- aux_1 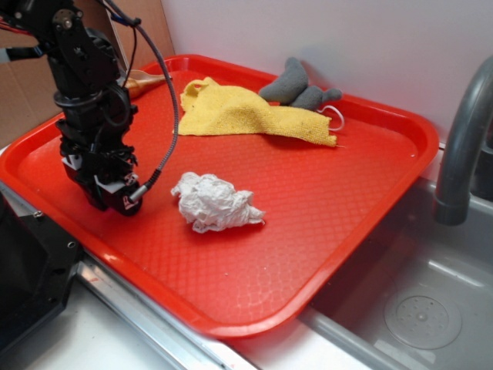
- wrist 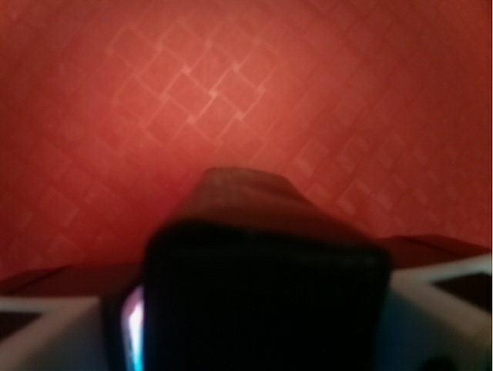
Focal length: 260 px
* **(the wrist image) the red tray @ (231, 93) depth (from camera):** 64 mm
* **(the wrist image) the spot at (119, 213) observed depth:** 64 mm
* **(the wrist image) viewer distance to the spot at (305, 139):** 68 mm
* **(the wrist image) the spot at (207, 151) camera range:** 65 mm
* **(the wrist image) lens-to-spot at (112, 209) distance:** 64 mm
